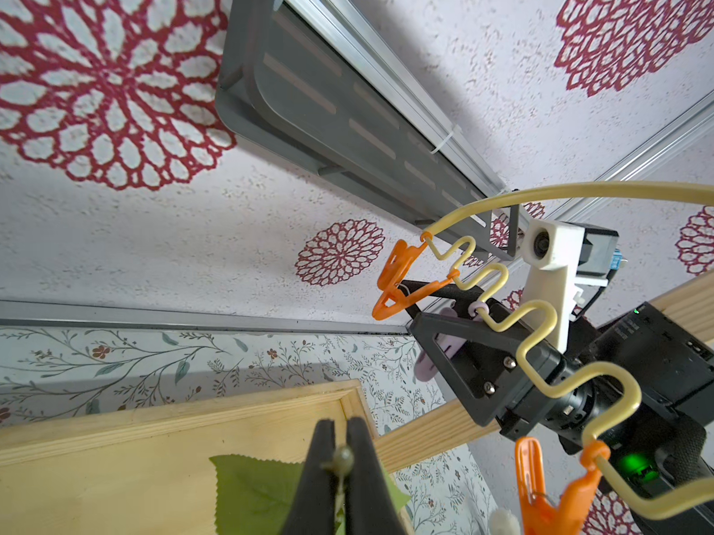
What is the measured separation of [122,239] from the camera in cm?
33.2

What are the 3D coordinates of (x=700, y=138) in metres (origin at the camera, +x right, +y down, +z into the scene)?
(0.659, -0.232, 0.595)

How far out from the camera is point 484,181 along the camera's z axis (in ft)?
1.541

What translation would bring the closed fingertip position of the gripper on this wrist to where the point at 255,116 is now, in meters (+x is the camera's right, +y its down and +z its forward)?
(-0.065, -0.144, 0.101)

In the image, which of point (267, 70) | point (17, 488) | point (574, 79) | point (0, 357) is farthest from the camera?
point (574, 79)

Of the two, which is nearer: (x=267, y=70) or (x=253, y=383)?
(x=267, y=70)

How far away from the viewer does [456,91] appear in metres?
0.352

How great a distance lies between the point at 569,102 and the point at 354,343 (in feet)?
1.802

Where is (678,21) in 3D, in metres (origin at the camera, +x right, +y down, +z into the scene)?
(0.421, -0.302, 0.404)

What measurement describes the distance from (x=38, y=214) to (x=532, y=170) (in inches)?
26.79

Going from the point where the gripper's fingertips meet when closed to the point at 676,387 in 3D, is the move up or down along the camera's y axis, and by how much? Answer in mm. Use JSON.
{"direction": "down", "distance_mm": 24}

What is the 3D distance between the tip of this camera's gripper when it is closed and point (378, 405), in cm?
55.8

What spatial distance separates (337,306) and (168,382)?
1.179ft

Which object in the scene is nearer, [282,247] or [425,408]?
[282,247]

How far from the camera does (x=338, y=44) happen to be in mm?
237

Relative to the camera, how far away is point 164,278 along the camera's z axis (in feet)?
1.331

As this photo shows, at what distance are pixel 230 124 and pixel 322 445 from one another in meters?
0.182

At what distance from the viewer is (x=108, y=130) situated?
24.7cm

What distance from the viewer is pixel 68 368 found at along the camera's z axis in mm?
314

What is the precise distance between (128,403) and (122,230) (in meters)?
0.184

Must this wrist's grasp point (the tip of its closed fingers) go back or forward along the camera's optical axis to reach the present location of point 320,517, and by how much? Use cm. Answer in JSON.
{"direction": "back", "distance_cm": 3.6}

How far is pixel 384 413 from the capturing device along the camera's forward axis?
612 mm

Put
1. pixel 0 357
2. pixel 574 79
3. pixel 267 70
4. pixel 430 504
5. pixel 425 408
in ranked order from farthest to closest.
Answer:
pixel 425 408
pixel 430 504
pixel 574 79
pixel 0 357
pixel 267 70

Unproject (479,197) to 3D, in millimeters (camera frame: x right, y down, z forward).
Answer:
(195, -106, 485)

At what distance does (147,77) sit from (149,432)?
0.322m

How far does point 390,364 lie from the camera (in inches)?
28.48

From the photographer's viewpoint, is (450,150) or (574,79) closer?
(450,150)
